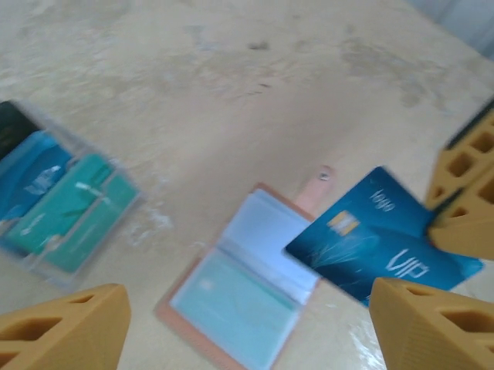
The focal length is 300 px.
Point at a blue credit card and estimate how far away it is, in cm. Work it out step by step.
Pixel: (369, 237)
Opposite edges: (348, 293), (430, 212)
Span in the image = sqrt((430 - 348)^2 + (293 - 212)^2) = 115 px
True span: about 5.1 cm
Depth = focal length * true span / span in the image = 300 * 5.1 / 115 = 13.3 cm
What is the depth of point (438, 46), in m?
0.49
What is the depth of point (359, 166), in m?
0.35
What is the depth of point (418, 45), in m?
0.48
